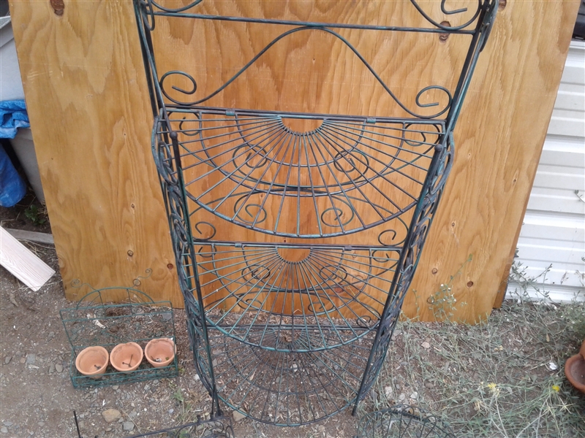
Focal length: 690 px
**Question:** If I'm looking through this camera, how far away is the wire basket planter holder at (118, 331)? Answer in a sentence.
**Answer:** In this image, the depth of the wire basket planter holder at (118, 331) is roughly 1.91 metres.

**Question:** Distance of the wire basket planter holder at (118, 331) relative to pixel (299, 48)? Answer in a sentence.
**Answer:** Measured point to point, pixel (299, 48) and the wire basket planter holder at (118, 331) are 0.92 metres apart.

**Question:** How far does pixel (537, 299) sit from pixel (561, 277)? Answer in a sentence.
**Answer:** As the crow flies, pixel (561, 277) to pixel (537, 299) is 0.10 metres.

